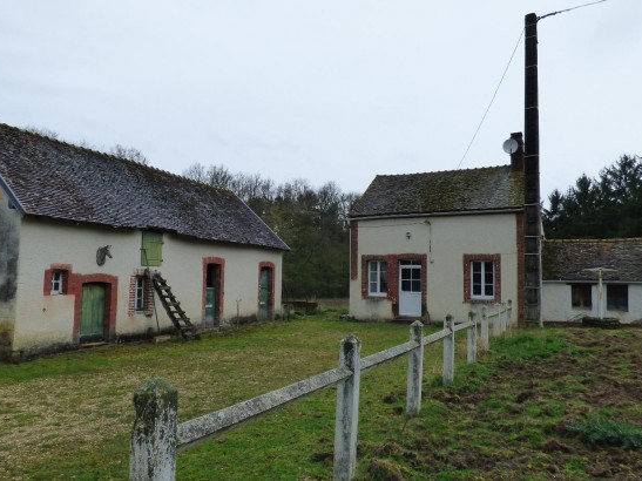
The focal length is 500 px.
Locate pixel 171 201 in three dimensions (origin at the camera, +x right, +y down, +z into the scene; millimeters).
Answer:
(-5189, -1366, 17062)

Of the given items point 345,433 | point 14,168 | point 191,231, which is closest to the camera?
point 345,433

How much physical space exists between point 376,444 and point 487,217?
15.3 metres

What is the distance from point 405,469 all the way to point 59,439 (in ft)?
12.8

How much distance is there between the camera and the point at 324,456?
4.58m

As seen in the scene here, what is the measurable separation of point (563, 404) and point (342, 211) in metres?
34.2

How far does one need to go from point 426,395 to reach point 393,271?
13472mm

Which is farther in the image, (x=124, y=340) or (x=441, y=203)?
(x=441, y=203)

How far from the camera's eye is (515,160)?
65.7 feet

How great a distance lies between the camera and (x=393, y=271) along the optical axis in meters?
20.1

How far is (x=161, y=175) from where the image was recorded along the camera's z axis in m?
18.4

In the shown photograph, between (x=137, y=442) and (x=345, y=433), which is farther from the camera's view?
(x=345, y=433)

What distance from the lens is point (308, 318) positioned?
72.5 ft

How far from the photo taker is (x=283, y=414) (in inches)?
242

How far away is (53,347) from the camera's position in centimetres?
1134

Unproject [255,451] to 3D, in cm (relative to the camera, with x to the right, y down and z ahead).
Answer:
(-64, 205, 483)

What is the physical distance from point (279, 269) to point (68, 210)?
11005 millimetres

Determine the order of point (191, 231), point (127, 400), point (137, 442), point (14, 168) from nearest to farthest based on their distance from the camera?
point (137, 442)
point (127, 400)
point (14, 168)
point (191, 231)

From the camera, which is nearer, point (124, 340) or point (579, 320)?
point (124, 340)

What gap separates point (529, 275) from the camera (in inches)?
576

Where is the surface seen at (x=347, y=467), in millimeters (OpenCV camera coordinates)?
(203, 1745, 3862)

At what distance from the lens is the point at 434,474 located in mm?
4166

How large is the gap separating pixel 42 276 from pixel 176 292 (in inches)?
189
